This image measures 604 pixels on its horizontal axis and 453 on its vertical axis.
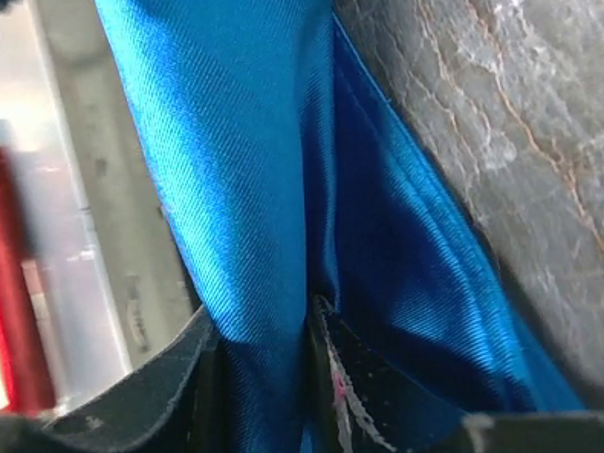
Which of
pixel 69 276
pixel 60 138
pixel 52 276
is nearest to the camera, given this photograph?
pixel 60 138

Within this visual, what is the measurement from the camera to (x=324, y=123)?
4.68 inches

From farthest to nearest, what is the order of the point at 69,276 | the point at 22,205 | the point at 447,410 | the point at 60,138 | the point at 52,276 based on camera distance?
the point at 22,205 → the point at 52,276 → the point at 69,276 → the point at 60,138 → the point at 447,410

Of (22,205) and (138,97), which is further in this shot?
(22,205)

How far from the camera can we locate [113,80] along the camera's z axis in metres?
0.25

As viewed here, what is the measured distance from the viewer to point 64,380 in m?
0.55

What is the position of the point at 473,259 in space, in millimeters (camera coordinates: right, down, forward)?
(30, 6, 106)

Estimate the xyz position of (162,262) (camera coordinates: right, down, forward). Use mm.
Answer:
(-59, 15, 253)

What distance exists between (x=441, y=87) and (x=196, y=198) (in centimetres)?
4.7

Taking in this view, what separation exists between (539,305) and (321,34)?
0.207 ft

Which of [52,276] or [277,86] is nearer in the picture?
[277,86]

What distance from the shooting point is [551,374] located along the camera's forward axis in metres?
0.10

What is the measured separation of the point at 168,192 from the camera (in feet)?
0.36

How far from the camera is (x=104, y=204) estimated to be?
0.30 metres

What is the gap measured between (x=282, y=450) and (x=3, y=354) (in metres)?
0.52

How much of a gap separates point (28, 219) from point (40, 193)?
10.1 cm

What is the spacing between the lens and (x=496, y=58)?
0.09 meters

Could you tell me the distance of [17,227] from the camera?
0.56 m

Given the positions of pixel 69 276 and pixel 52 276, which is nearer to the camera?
pixel 69 276

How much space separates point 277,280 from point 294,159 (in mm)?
23

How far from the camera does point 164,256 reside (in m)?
0.25

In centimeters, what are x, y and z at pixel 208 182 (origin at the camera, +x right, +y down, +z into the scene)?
(-1.6, -0.8, 10.5)

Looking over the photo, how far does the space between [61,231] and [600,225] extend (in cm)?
38.7
